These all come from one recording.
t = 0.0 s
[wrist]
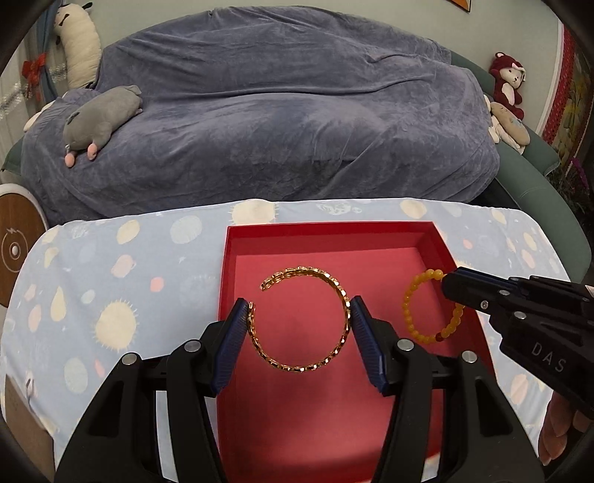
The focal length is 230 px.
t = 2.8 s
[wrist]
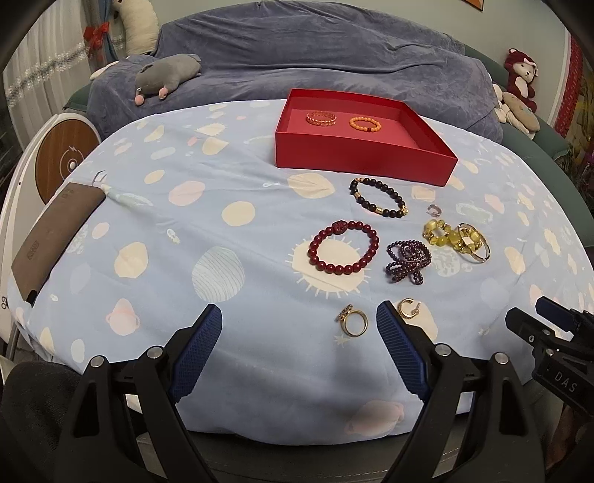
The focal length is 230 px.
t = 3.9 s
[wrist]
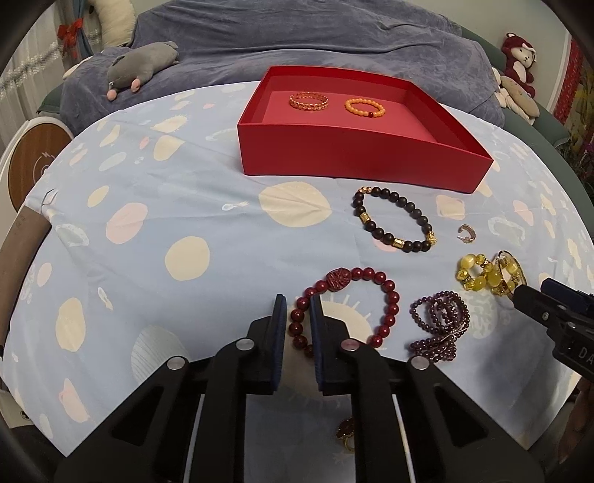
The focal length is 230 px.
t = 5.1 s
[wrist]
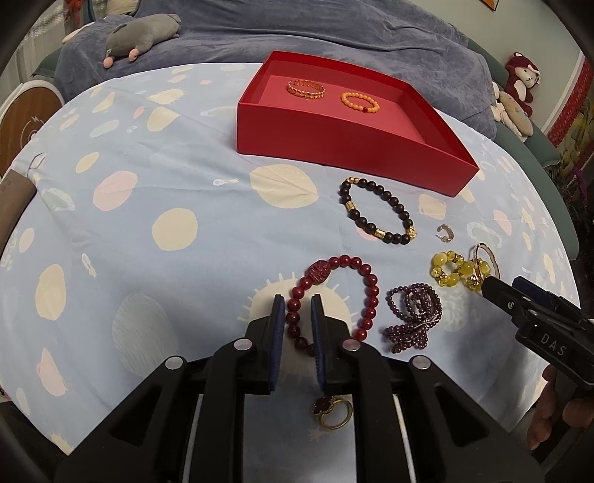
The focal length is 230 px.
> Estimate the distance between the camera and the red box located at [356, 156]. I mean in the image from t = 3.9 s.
6.6 inches.
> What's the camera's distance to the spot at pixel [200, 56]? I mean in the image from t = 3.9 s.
32.4 inches.
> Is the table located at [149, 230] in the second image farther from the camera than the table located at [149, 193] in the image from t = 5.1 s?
Yes.
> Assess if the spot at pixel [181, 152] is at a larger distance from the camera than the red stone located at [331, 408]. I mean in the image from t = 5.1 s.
Yes.
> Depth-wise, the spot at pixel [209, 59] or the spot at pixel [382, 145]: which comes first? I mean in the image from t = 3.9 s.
The spot at pixel [382, 145].
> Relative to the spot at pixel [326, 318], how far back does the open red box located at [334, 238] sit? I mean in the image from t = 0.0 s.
1.4 inches.
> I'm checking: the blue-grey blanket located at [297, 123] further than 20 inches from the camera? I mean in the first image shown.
Yes.
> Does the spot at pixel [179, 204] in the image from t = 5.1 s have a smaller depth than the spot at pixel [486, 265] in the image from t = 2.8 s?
Yes.
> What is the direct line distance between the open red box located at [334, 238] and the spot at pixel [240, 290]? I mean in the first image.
4.6 inches.
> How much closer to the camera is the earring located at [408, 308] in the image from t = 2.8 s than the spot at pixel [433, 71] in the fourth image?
23.6 inches.
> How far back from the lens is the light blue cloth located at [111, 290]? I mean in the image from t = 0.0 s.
8.2 inches.
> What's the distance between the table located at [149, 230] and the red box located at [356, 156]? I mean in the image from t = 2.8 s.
9.8 inches.
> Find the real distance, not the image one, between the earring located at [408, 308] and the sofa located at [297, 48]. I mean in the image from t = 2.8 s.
52.4 inches.
